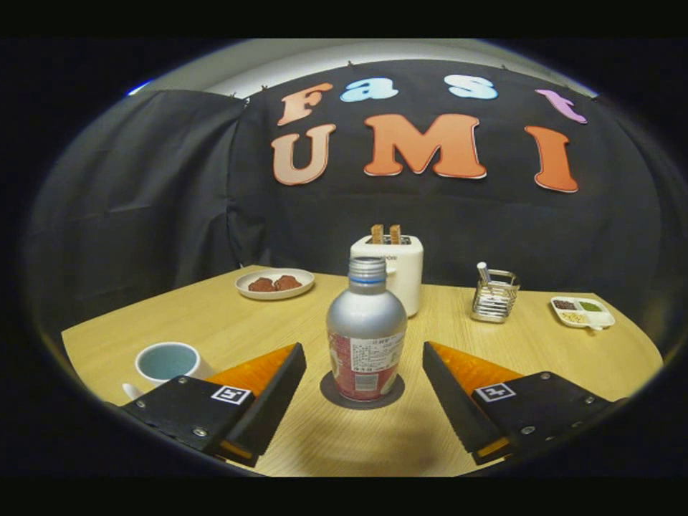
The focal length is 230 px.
viewer distance to the bottle at (367,332): 17.7 centimetres
depth at the plate at (274,283): 59.5 centimetres
the spot at pixel (464,331) depth (from camera): 36.3 centimetres
